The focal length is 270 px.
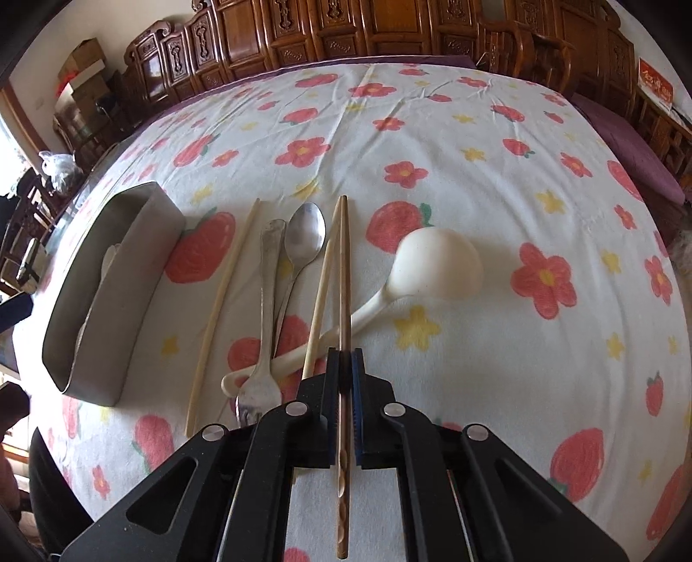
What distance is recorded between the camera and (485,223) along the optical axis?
168 millimetres

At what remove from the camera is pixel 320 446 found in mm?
67

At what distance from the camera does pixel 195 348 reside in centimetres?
16.1

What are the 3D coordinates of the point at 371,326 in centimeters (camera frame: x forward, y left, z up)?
(14.9, -1.5, -1.9)

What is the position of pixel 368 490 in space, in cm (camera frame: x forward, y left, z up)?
(10.8, -1.2, -10.1)

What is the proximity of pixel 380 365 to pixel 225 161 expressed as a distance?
0.284 m

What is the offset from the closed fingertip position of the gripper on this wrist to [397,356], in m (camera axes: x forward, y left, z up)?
(0.009, -0.027, 0.002)

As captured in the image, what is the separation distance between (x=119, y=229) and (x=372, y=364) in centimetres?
32.2

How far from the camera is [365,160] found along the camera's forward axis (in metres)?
0.219

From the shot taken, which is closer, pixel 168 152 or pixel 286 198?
pixel 286 198

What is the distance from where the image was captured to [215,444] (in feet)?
0.199

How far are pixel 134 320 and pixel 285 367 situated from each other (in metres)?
0.147

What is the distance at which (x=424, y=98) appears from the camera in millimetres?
273

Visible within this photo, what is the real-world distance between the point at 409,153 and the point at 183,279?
0.744ft

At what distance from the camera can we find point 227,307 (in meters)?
0.171

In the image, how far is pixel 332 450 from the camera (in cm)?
6.9

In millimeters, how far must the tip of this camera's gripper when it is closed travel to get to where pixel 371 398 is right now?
43

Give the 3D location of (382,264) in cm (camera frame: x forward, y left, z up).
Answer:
(16.6, -2.4, 1.7)

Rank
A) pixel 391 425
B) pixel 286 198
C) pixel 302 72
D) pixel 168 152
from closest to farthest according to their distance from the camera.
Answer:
pixel 391 425, pixel 286 198, pixel 168 152, pixel 302 72

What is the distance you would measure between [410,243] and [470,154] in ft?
0.471

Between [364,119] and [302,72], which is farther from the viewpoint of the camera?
[302,72]

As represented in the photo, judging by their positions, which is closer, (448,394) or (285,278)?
(448,394)

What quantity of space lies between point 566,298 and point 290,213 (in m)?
0.213

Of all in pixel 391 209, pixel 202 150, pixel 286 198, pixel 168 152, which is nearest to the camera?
pixel 391 209

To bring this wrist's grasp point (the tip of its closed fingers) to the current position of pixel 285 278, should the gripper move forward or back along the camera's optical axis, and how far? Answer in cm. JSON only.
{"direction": "forward", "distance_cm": 4.4}

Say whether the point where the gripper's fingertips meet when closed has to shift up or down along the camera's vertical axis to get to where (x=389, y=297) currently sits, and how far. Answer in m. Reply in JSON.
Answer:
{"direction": "up", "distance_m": 0.033}

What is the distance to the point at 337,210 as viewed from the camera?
0.194 metres
